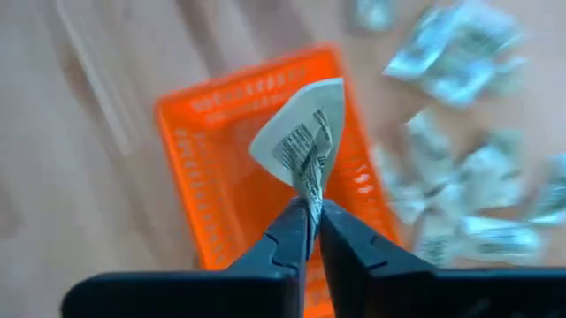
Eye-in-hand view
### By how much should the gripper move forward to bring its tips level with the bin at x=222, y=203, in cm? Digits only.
8.7

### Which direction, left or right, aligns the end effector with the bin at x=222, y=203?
left

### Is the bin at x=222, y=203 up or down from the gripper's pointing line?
down

